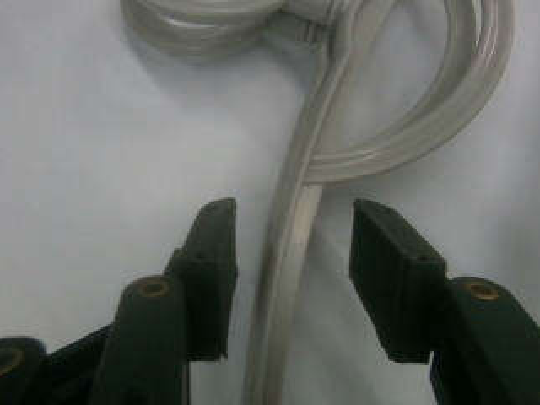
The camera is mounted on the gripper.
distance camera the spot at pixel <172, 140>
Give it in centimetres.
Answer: 13.6
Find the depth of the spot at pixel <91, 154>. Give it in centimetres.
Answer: 13.3
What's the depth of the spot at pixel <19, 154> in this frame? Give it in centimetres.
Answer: 13.1
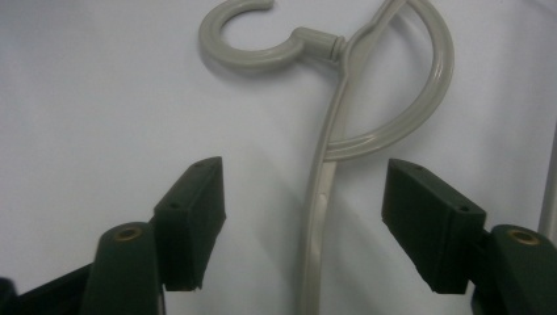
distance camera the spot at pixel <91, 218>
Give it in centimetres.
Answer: 12.6
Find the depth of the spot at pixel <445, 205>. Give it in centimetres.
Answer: 7.0
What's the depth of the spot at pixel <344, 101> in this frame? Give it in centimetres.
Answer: 13.7
